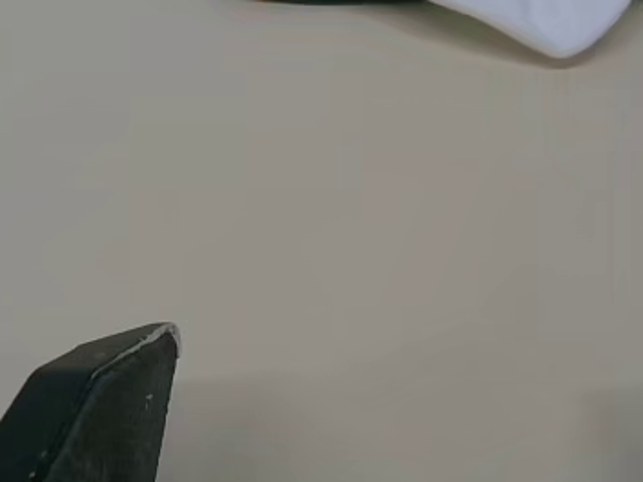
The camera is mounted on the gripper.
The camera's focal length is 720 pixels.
- What distance is the spot at 459,388 from the camera at in millimetres? No need to be exact. Leave out the unit.
= 124
- The spot at 450,13 further away than the spot at 403,439?
= Yes
- Between the spot at 403,439 and the spot at 578,417, how far is it in millimetres? No need to be exact. Leave out the unit.
= 29
- How far off is the spot at 605,39 from whoever took this picture in millimetres? No need to be exact. Leave out the unit.
= 223
- Kindly provide the distance between the spot at 459,388 and the spot at 629,40. (in millimetres) No need to be exact. Leave out the unit.
= 150
- How far is the spot at 605,39 away from the spot at 157,439 in millimetres? No need to be exact. Leave out the unit.
= 194
- How far is the spot at 629,40 from where the picture was taken in millimetres? No need to be exact. Leave out the unit.
= 222
